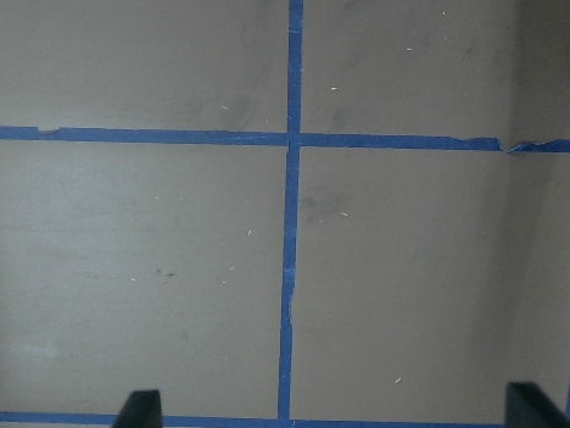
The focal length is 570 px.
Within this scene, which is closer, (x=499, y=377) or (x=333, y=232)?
(x=333, y=232)

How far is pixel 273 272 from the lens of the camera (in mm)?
443

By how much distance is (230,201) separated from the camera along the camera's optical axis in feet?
1.41

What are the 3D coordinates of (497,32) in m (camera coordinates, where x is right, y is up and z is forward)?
(0.150, 0.128, 0.394)

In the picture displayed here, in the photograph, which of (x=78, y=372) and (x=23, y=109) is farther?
(x=78, y=372)

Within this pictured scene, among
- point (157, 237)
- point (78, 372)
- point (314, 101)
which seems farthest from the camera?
point (78, 372)

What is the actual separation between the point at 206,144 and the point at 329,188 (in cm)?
9.7

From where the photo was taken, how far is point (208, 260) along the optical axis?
441mm

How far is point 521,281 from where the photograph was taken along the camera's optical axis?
1.447 feet

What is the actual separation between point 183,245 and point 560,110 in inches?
11.72

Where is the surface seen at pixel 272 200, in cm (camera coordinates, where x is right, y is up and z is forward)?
(-1.0, 1.0, 42.8)

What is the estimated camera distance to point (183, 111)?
412 mm

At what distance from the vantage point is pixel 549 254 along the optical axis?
435 millimetres

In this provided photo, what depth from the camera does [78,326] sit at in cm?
45.7

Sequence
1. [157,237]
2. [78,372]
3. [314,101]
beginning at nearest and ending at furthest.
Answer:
[314,101]
[157,237]
[78,372]

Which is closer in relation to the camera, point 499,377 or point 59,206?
point 59,206

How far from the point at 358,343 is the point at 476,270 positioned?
109 mm

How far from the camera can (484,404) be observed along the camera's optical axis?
0.47 meters

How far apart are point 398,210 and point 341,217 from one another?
44mm

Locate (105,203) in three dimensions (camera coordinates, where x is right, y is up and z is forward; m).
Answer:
(-0.137, 0.008, 0.430)

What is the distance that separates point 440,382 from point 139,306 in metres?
0.25

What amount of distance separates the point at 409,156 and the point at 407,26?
93 mm

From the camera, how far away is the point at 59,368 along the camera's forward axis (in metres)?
0.47
